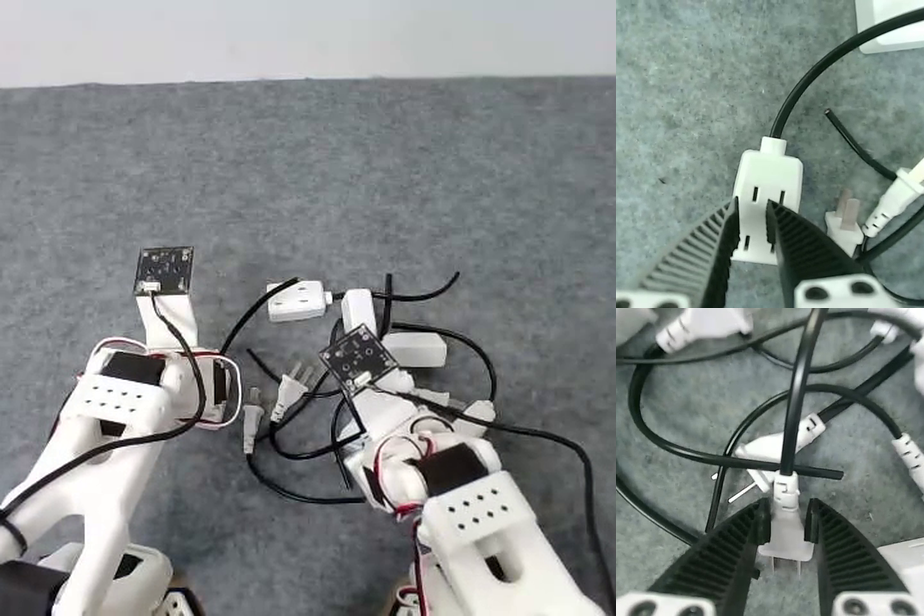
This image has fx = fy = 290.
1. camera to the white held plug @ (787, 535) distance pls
0.123 meters
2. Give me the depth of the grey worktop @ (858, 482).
0.135 meters
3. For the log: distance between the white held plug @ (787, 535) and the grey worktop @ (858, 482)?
0.043 meters
